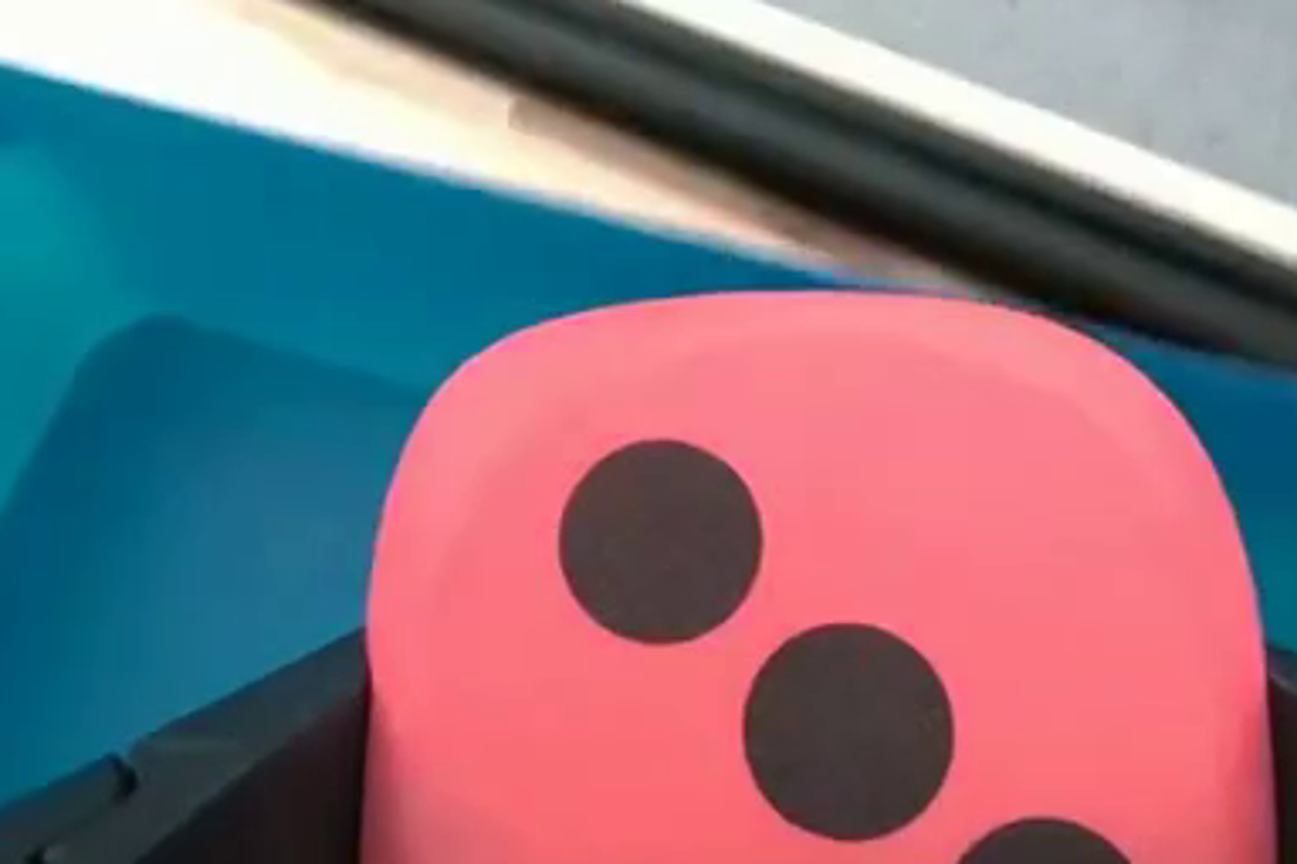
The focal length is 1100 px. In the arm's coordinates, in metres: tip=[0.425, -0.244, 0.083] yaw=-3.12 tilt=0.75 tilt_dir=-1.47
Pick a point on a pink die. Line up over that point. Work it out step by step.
Pink die: pixel (821, 733)
Where the gripper would land: (805, 665)
Gap right in the image ≈ 0.001 m
Gap up in the image ≈ -0.010 m
Image right, in the arm's axes = (cos(yaw), sin(yaw)) = (cos(-3.12), sin(-3.12)) = (-1.000, -0.022)
Image up, in the arm's axes = (-sin(yaw), cos(yaw)) = (0.022, -1.000)
Move = gap right × image right + gap up × image up = 0.001 × (-1.000, -0.022) + (-0.010) × (0.022, -1.000) = (-0.001, 0.010) m
Target = tip + move = (0.425, -0.244) + (-0.001, 0.010) = (0.424, -0.234) m
Distance to move = √((-0.001)² + 0.010²) = 0.010 m
Lined up before moving (within 0.02 m)? 0.010 < 0.02, so yes
